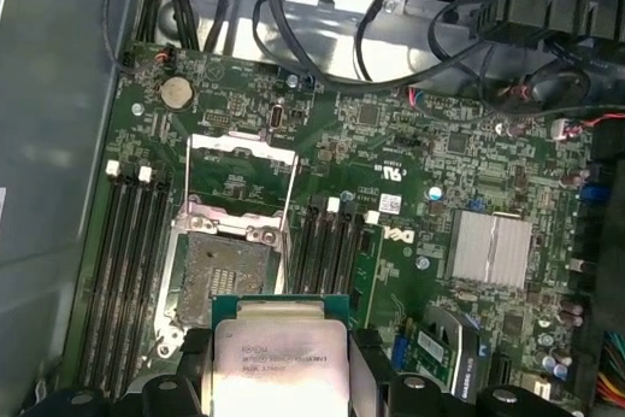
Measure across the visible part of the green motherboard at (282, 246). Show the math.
True span ≈ 29.9 cm
Opposite edges: (91, 212), (562, 297)
Span in the image = √((562 - 91)² + (297 - 212)²) = 479 px
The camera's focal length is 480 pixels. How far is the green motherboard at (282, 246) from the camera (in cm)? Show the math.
Distance = focal length · true span / span in the image = 480 · 29.9 / 479 = 30.0 cm
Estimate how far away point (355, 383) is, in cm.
14.0
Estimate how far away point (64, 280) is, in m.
0.287
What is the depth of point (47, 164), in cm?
23.7
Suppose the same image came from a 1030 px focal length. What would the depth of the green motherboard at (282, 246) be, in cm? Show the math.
Distance = focal length · true span / span in the image = 1030 · 29.9 / 479 = 64.3 cm
